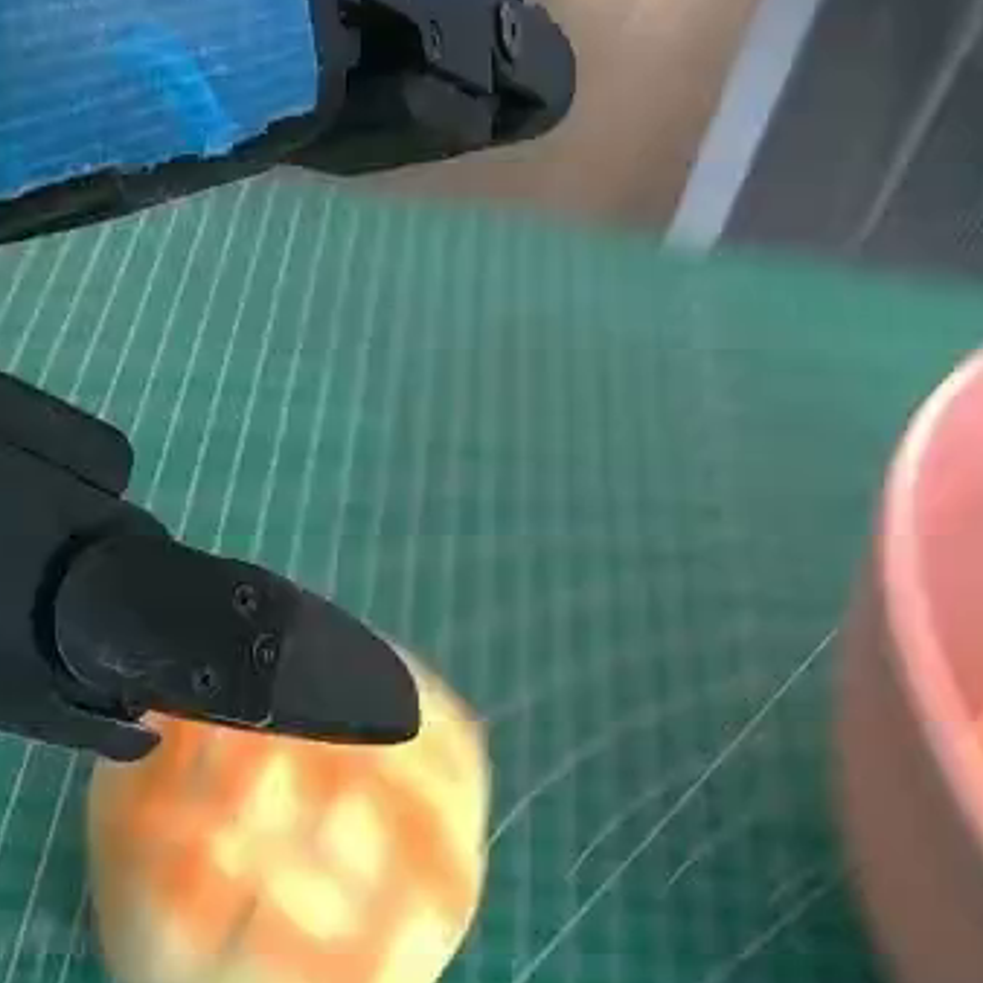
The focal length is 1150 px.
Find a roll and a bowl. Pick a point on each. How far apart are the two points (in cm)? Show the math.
Roll: pixel (283, 897), depth: about 18.3 cm
Bowl: pixel (935, 702), depth: about 15.8 cm
Difference across the image: about 9.9 cm
Depth difference = 18.3 - 15.8 = 2.5 cm
Distance = sqrt(difference across the image^2 + depth difference^2) = sqrt(9.9^2 + 2.5^2) = 10.2 cm
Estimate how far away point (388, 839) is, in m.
0.190
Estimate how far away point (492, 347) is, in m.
0.354
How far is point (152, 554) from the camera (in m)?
0.100
